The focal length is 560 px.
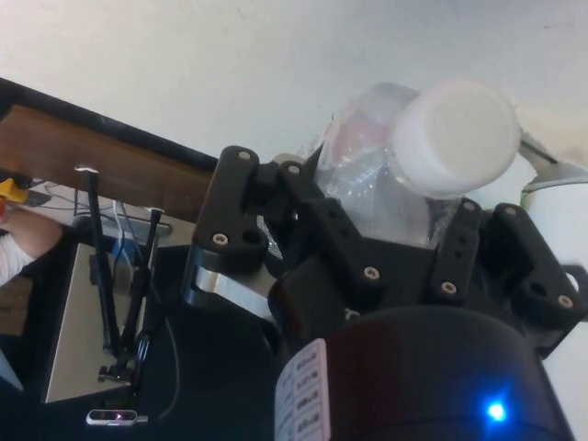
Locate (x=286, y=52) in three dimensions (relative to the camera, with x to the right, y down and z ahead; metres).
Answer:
(-0.008, -0.142, 0.447)

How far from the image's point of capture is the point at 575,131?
493 mm

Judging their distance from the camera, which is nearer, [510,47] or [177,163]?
[510,47]

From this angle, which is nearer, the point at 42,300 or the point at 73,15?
the point at 73,15

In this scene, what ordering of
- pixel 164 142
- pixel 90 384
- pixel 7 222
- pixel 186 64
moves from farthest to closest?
pixel 7 222 → pixel 90 384 → pixel 164 142 → pixel 186 64

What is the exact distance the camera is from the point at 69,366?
1.31 meters

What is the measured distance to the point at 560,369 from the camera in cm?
56.4

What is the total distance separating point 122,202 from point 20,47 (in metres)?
0.79

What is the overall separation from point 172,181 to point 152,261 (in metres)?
0.32

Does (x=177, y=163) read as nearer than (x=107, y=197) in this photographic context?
Yes

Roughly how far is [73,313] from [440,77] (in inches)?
44.23

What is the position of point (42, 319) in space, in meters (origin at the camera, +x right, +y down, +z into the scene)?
(-1.503, 0.526, 3.345)

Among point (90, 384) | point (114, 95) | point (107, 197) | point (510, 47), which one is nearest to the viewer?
point (510, 47)

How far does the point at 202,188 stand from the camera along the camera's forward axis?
3.343ft

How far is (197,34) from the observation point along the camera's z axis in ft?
1.45

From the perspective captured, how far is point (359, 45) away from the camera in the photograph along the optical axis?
42.2cm

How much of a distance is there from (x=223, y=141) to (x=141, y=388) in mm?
636

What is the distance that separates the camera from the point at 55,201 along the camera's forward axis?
4.903ft

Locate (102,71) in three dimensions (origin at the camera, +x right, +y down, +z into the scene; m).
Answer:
(-0.182, -0.150, 0.529)

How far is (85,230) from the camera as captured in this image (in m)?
1.72

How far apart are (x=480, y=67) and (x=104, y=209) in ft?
3.93

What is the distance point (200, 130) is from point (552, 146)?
14.50 inches

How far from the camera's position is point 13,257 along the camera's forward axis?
5.958 feet
